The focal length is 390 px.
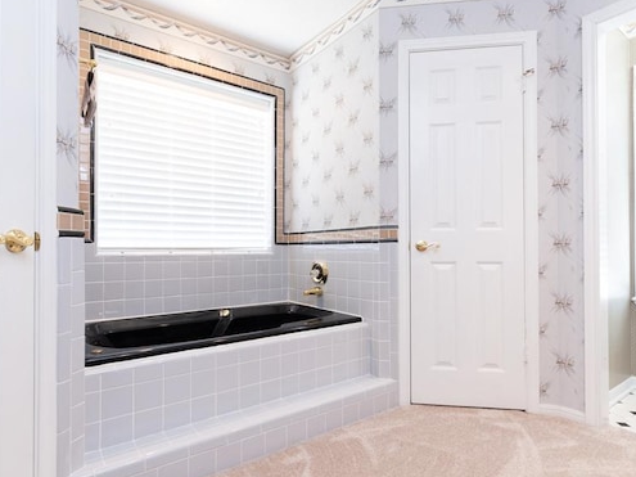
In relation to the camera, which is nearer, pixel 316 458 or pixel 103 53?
pixel 316 458

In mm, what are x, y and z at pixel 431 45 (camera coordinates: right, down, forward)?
(629, -1081, 2250)

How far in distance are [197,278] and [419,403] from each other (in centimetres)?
158

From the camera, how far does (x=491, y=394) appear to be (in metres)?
2.17

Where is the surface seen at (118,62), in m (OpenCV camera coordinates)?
(-1.20, -1.05, 2.31)

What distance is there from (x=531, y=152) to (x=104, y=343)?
243 centimetres

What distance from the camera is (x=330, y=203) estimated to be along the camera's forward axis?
2683 millimetres

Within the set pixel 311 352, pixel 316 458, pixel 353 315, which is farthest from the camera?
pixel 353 315

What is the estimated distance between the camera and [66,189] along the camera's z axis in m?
1.27

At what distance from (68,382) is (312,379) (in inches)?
44.2

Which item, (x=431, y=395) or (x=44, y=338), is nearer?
(x=44, y=338)

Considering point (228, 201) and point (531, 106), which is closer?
point (531, 106)

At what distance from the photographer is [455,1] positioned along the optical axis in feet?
7.37

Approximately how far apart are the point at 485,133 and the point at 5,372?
92.2 inches

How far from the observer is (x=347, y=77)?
8.39 feet

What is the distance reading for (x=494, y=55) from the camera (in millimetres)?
2204

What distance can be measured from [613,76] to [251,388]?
2749 mm

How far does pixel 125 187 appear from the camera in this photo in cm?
233

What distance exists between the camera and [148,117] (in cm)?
243

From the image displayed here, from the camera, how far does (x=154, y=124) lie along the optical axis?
245 cm

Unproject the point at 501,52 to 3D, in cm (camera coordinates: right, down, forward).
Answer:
(99, -101, 219)

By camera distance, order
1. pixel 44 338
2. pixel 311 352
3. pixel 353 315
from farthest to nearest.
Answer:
pixel 353 315 > pixel 311 352 > pixel 44 338

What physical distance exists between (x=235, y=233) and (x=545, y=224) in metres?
1.93
